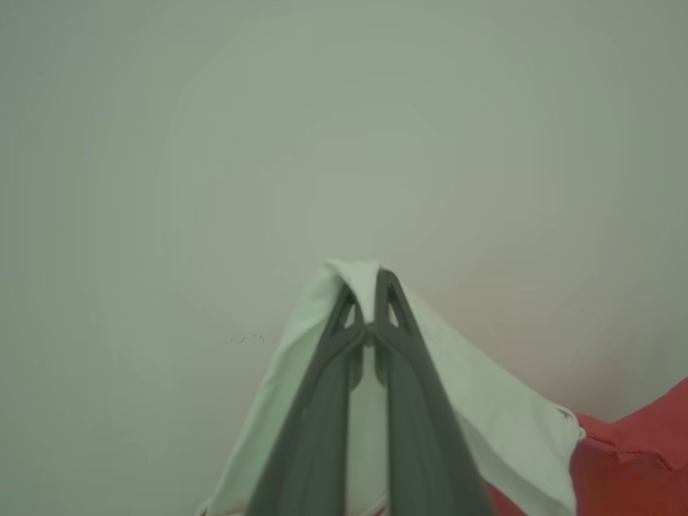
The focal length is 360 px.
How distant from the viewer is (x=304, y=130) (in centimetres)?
22.6

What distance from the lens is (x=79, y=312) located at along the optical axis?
0.676ft

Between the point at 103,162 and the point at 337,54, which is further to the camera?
the point at 337,54

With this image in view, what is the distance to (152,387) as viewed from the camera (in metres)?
0.22

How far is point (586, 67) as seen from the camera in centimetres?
29.8

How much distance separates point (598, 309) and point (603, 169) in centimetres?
13.6

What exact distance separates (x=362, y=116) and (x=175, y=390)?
0.22 metres

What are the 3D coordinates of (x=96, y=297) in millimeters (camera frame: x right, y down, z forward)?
(-144, 23, 207)

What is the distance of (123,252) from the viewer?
20.8 centimetres

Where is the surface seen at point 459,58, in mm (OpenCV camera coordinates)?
(90, -156, 271)

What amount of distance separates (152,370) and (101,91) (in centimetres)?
16.3

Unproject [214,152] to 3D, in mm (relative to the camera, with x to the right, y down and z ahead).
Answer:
(-76, -62, 214)

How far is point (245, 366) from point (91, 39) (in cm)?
20.9

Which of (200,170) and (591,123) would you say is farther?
(591,123)

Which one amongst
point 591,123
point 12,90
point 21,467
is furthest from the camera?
point 591,123

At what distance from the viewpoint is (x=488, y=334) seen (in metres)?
0.29

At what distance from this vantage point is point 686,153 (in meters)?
0.34

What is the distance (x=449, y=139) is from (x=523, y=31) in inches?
5.00

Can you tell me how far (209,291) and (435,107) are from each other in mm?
202

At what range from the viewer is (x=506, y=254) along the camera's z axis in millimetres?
282

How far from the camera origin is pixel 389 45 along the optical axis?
0.25 metres

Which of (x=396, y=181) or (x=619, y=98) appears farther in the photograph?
(x=619, y=98)

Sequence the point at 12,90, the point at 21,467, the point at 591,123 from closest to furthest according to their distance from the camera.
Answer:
the point at 12,90 → the point at 21,467 → the point at 591,123
